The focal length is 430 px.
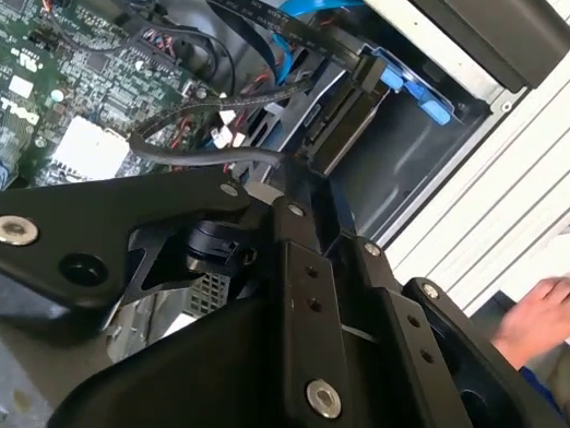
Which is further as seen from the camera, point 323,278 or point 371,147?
point 371,147

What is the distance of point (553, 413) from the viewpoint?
3.54 inches

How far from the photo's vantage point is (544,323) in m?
0.652

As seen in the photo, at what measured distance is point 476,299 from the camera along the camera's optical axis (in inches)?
19.80

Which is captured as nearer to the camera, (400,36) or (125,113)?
(400,36)

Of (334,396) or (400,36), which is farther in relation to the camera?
(400,36)

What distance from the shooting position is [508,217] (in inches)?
17.44

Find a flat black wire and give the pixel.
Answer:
(262, 18)

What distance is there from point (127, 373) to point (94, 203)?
3.7 centimetres

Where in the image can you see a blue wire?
(321, 2)

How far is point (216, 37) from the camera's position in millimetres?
314

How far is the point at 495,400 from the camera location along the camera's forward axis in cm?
9.2

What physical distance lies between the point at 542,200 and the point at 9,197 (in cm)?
47.8

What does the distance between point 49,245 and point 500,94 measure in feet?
0.635

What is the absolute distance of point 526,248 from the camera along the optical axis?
18.59 inches

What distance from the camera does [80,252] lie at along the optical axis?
7.3 cm

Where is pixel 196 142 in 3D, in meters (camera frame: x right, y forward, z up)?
(-0.064, 0.310, 0.051)

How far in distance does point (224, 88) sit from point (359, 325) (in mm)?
268

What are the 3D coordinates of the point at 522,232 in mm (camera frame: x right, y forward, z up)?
(255, 457, -19)
